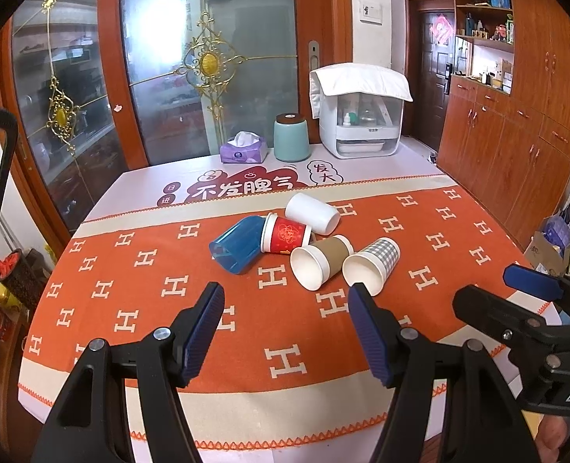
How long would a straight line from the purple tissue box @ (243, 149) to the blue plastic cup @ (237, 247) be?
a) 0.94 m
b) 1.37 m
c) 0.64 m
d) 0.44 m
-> d
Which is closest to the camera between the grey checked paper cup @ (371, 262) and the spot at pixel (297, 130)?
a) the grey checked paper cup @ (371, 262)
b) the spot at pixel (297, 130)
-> a
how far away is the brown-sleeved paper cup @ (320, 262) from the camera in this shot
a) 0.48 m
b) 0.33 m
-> b
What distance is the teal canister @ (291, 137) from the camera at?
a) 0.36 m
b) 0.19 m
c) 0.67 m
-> c
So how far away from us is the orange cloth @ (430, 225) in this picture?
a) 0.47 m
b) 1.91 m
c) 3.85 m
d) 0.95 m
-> a
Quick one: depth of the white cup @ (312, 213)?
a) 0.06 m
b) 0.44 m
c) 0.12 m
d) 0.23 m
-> b
